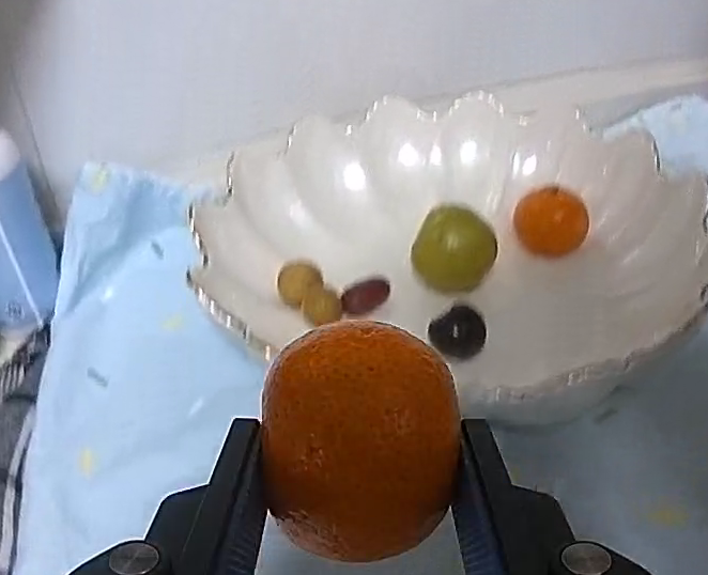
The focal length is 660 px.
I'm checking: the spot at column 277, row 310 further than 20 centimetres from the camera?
yes
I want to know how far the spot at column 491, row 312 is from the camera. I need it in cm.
36.0 centimetres
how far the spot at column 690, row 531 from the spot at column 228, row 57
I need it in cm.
37.9 centimetres
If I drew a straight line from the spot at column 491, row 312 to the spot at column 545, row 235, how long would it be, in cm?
6.3 centimetres
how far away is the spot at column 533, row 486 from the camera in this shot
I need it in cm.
27.1 centimetres
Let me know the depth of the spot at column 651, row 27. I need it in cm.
50.8 centimetres
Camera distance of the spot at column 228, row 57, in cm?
40.7 centimetres
